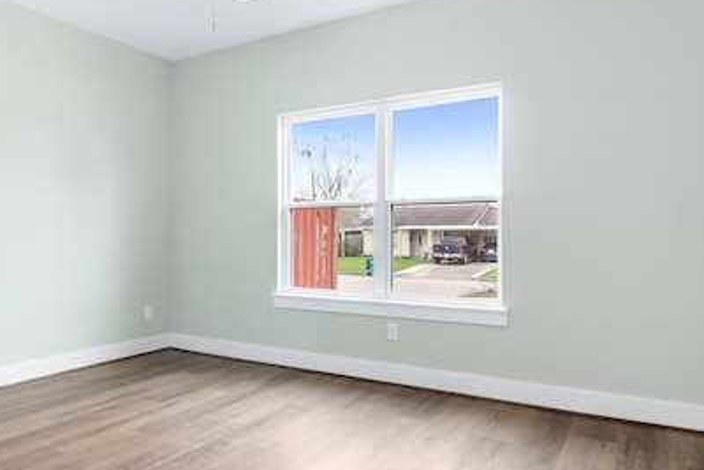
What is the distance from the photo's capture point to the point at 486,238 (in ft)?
11.6

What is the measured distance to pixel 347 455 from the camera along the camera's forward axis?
2427 mm

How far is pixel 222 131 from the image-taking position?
4512 millimetres

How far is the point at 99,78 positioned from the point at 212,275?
6.24ft

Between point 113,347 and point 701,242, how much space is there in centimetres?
421

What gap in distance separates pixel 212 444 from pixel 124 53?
136 inches

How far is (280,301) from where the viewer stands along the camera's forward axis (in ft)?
13.7

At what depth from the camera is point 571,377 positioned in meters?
3.17

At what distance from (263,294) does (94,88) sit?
219 cm

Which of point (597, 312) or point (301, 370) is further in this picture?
point (301, 370)

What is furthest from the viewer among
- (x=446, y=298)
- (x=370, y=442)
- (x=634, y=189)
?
(x=446, y=298)

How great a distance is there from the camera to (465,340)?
3.47 meters

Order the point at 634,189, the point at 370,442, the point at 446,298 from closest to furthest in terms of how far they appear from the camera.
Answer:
the point at 370,442 → the point at 634,189 → the point at 446,298

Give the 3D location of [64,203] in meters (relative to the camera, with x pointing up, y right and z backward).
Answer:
(0.25, -2.27, -3.80)

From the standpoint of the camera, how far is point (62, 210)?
149 inches

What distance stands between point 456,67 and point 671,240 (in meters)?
1.67

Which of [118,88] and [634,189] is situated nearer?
[634,189]

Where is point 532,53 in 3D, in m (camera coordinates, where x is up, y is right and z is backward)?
(1.12, 1.10, -3.36)

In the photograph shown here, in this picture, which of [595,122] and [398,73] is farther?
[398,73]

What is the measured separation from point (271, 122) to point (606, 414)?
3187 mm

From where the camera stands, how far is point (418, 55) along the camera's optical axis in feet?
12.2

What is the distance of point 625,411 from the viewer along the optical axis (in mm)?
3017

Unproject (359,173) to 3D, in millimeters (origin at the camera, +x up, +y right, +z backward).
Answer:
(475, 44, -4064)
